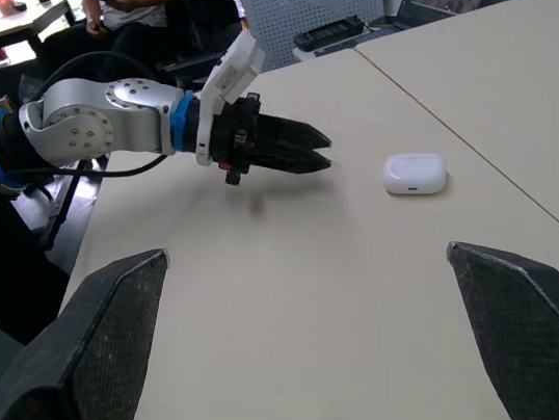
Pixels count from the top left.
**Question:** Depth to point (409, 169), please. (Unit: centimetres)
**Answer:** about 35.4 cm

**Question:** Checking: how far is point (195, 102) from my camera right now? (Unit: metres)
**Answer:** about 0.353 m

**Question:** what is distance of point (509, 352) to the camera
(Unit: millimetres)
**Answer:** about 77 mm

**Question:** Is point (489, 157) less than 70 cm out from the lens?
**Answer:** yes

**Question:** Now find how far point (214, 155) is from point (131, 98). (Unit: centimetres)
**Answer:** about 8.7 cm

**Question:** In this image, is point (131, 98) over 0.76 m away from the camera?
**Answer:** no

